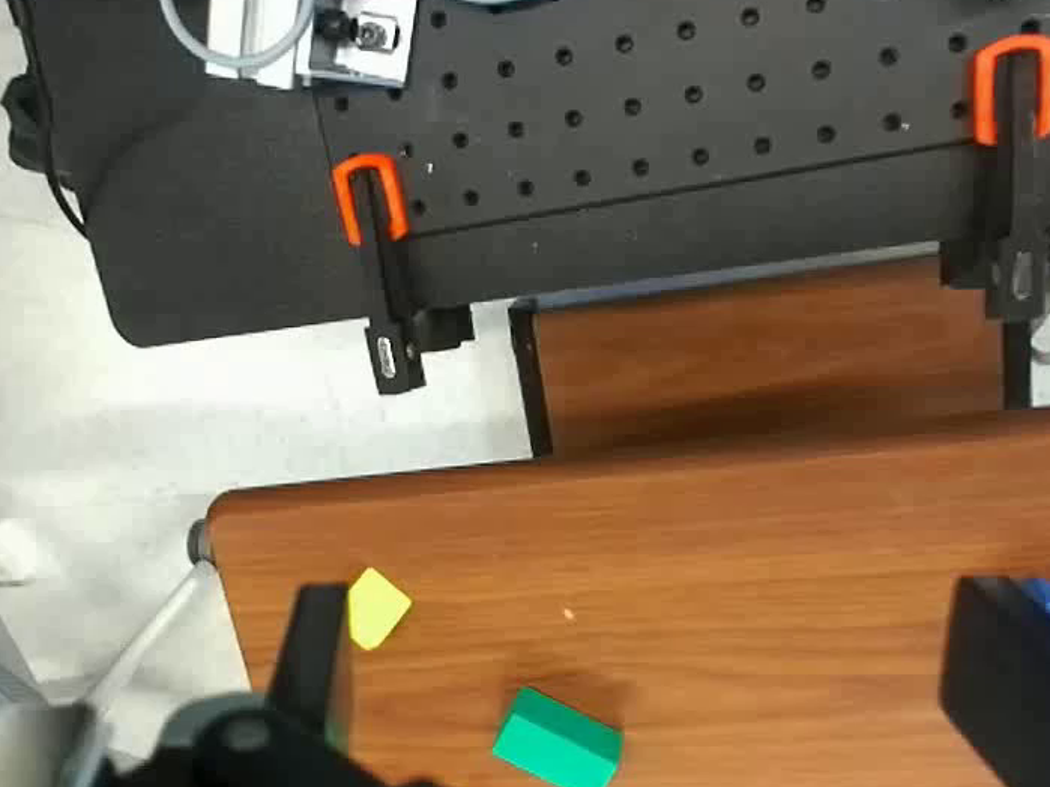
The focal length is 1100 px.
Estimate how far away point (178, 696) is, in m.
1.627
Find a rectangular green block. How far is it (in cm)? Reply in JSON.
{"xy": [552, 739], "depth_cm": 58.1}
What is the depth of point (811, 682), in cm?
55.8
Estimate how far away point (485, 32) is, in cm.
47.2
